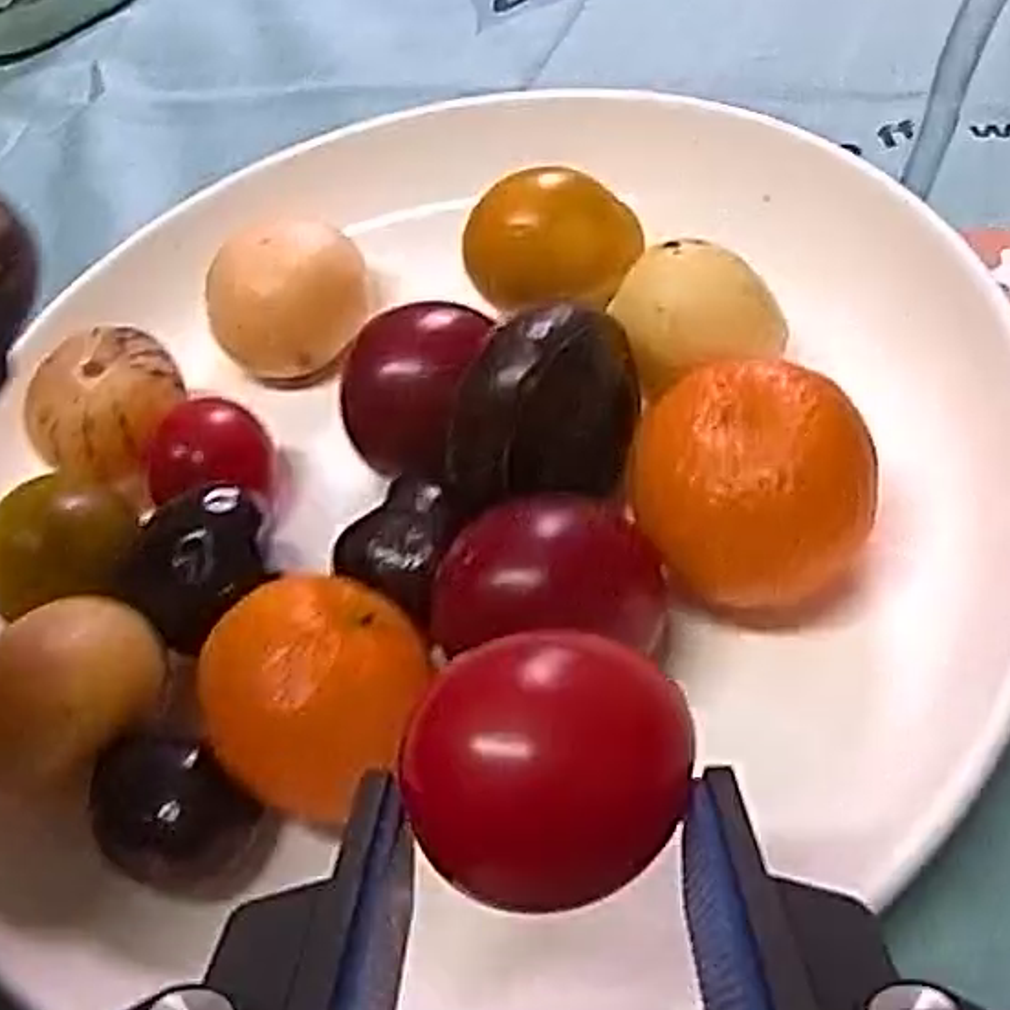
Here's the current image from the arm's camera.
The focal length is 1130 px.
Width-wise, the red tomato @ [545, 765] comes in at 30 millimetres.
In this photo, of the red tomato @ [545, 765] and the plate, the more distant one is the plate.
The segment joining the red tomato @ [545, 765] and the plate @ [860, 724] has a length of 104 millimetres.
